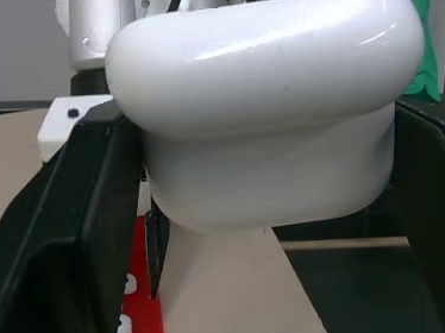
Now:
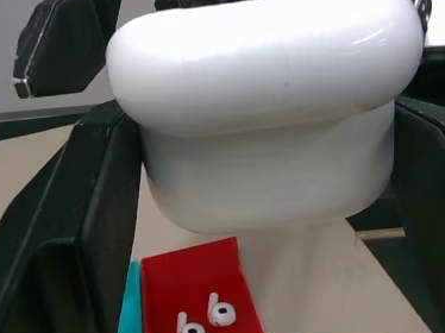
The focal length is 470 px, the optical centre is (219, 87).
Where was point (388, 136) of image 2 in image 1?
on the gripper
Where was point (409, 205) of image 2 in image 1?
on the gripper
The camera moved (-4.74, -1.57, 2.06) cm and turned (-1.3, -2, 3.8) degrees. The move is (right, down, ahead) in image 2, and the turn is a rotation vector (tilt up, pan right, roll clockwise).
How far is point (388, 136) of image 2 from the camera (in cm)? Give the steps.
Match in image 1: it moves with the camera, so can't triangulate
Estimated depth ≈ 9.1 cm
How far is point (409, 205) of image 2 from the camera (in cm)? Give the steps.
Match in image 1: it moves with the camera, so can't triangulate
Estimated depth ≈ 8.5 cm
